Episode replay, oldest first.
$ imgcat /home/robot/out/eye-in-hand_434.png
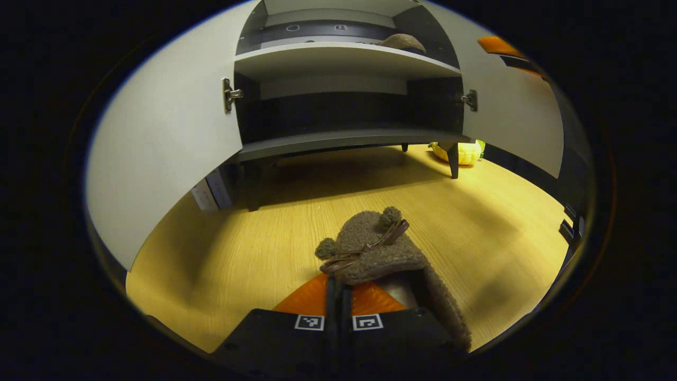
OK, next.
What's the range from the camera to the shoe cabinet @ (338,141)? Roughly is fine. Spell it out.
Two hundred thirty-three millimetres.

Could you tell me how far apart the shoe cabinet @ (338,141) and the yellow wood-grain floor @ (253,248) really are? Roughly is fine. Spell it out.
Two hundred fourteen millimetres.

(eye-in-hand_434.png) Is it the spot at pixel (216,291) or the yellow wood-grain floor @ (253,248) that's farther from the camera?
The yellow wood-grain floor @ (253,248).

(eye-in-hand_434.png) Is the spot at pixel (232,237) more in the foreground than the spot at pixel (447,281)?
No.

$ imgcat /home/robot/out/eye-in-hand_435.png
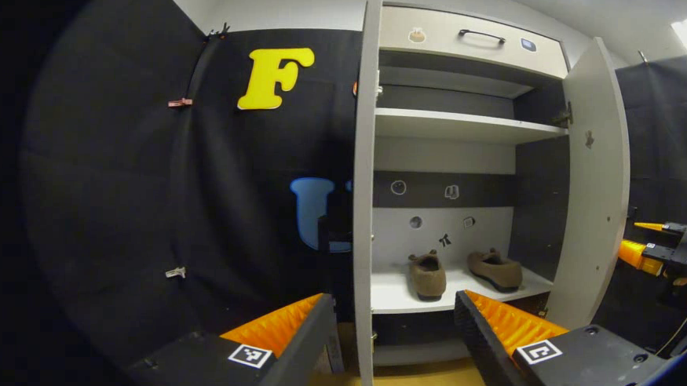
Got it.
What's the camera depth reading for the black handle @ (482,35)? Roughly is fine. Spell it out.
Four hundred nine millimetres.

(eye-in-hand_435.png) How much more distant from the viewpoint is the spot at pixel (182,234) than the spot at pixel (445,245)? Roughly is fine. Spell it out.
One hundred fifty-six millimetres.

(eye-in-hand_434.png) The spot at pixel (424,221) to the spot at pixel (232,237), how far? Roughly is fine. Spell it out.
Three hundred six millimetres.

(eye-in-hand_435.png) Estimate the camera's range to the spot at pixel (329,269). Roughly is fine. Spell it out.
Nine hundred forty-four millimetres.

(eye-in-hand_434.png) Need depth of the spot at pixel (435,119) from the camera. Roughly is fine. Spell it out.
Three hundred seventy millimetres.

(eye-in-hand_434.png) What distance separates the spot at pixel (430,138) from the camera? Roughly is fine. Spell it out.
Two hundred fifty-seven millimetres.

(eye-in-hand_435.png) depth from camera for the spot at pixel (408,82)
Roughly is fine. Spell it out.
Six hundred sixty-five millimetres.

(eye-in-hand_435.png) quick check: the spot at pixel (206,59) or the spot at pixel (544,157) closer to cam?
The spot at pixel (544,157).

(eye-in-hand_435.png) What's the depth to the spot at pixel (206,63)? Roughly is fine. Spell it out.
Eight hundred forty millimetres.

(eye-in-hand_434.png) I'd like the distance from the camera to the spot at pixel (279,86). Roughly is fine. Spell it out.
Three hundred ninety-nine millimetres.

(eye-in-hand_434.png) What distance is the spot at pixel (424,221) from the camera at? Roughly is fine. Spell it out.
Two hundred thirty-four millimetres.

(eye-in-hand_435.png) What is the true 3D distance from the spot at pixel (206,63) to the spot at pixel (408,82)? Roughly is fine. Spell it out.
Eight hundred seventy-eight millimetres.

